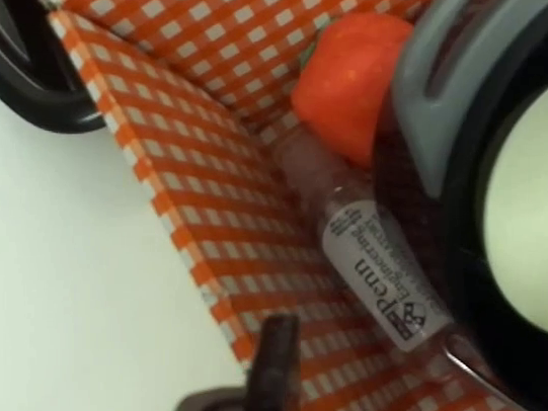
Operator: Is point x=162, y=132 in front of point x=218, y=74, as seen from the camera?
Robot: Yep.
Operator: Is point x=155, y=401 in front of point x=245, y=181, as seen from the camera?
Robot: Nope.
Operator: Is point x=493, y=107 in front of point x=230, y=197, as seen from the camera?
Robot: Yep.
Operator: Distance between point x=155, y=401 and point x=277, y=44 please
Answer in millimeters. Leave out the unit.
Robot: 142
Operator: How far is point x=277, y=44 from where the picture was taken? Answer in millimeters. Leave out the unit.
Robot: 249
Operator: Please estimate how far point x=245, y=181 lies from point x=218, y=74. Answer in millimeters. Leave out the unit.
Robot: 38
